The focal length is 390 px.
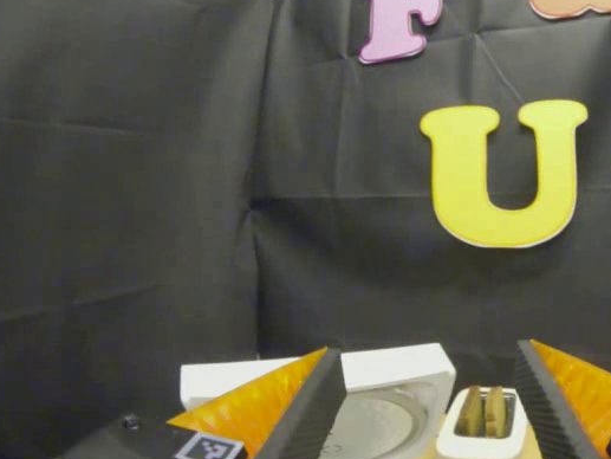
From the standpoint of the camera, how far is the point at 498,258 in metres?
0.686

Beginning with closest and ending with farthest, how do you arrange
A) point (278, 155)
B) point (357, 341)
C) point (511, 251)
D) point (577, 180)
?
point (577, 180) < point (511, 251) < point (357, 341) < point (278, 155)

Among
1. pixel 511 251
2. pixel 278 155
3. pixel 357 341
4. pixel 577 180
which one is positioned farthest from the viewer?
pixel 278 155

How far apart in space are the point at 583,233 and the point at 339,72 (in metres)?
0.783

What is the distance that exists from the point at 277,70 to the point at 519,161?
0.805m

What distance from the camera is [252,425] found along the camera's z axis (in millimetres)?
107

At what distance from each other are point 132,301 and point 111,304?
59 mm

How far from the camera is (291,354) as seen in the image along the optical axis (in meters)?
1.075

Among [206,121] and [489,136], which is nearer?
[489,136]

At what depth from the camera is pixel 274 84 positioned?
3.591 ft

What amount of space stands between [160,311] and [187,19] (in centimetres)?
85.4

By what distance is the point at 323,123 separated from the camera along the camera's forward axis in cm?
98.1

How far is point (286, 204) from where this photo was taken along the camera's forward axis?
1.049m

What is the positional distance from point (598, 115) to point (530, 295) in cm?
44.3

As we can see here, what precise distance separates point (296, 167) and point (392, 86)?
357 mm

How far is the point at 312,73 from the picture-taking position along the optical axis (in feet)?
3.361

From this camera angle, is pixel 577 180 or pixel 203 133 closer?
pixel 577 180

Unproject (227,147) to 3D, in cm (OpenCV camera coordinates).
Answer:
(-23.0, -25.2, 104.0)

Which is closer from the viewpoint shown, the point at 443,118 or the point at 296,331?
the point at 443,118

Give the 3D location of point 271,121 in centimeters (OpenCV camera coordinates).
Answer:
(-11.5, -35.7, 108.8)

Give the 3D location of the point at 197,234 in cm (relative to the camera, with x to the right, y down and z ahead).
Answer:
(-28.7, 2.1, 97.5)

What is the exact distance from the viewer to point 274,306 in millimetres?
1096

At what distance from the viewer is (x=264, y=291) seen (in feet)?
3.674
